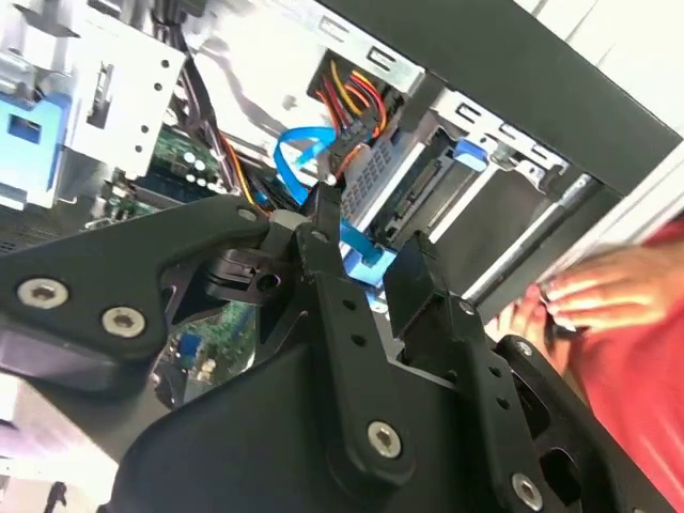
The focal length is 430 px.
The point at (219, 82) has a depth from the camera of 331 millimeters.
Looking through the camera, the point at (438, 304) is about 126 millimeters away.
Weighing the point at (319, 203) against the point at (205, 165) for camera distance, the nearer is the point at (319, 203).
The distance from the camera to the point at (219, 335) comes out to 488 millimeters.
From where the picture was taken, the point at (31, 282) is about 65 millimeters away.
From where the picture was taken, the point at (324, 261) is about 112 millimeters away.
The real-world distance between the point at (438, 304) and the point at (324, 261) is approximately 39 millimeters.
